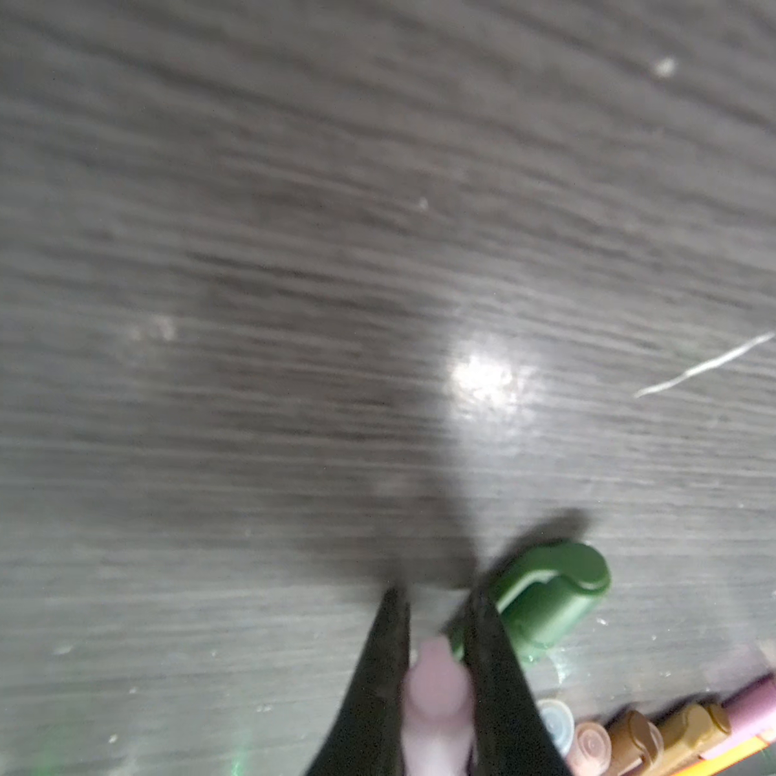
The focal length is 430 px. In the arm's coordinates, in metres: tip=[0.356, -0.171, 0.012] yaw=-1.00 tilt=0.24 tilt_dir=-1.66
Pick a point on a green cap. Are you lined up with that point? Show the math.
Green cap: at (548, 597)
Where the gripper would land: (429, 621)
Offset right in the picture ≈ 0.024 m
Offset up in the picture ≈ 0.008 m
Picture right, in the arm's axes = (cos(yaw), sin(yaw)) = (cos(-1.00), sin(-1.00)) = (0.540, -0.841)
Picture up, in the arm's axes = (-sin(yaw), cos(yaw)) = (0.841, 0.540)
Move = offset right × picture right + offset up × picture up = 0.024 × (0.540, -0.841) + 0.008 × (0.841, 0.540) = (0.020, -0.016) m
New position = tip + move = (0.356, -0.171) + (0.020, -0.016) = (0.376, -0.187) m
Distance to move = √(0.020² + (-0.016)²) = 0.026 m
Lined up (within 0.02 m)? 0.026 ≥ 0.02, so no
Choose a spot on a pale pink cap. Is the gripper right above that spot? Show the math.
Pale pink cap: at (434, 698)
Where the gripper would land: (429, 621)
Offset right in the picture ≈ -0.003 m
Offset up in the picture ≈ 0.009 m (measured parallel to the ground, though from here the point appears below the landing spot)
Picture right, in the arm's axes = (cos(yaw), sin(yaw)) = (cos(-1.00), sin(-1.00)) = (0.540, -0.841)
Picture up, in the arm's axes = (-sin(yaw), cos(yaw)) = (0.841, 0.540)
Move = offset right × picture right + offset up × picture up = -0.003 × (0.540, -0.841) + 0.009 × (0.841, 0.540) = (0.006, 0.007) m
New position = tip + move = (0.356, -0.171) + (0.006, 0.007) = (0.362, -0.164) m
Distance to move = √(0.006² + 0.007²) = 0.009 m
Lined up (within 0.02 m)? 0.009 < 0.02, so yes
